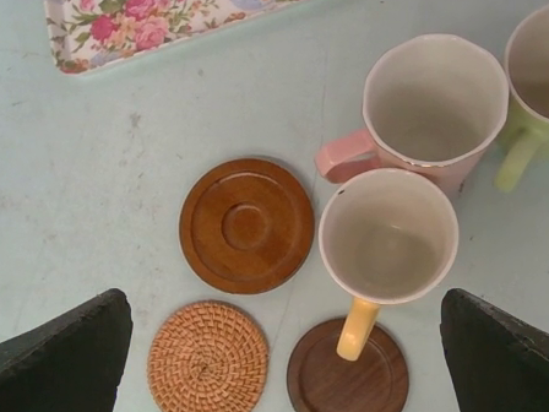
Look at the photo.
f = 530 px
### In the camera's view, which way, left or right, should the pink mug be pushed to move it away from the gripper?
Right

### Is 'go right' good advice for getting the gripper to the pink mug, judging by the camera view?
Yes

